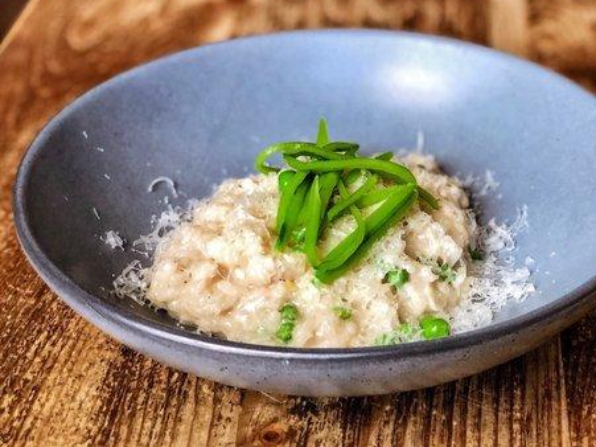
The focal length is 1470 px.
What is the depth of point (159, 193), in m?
0.602
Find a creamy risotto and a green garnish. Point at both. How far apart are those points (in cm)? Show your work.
Creamy risotto: at (315, 314), depth: about 51.3 cm
Green garnish: at (333, 199), depth: about 55.0 cm
Difference across the image: about 4.0 cm
Depth difference = 55.0 - 51.3 = 3.7 cm
Distance = sqrt(difference across the image^2 + depth difference^2) = sqrt(4.0^2 + 3.7^2) = 5.4 cm
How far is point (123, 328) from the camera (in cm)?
47.3
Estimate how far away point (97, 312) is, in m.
0.477
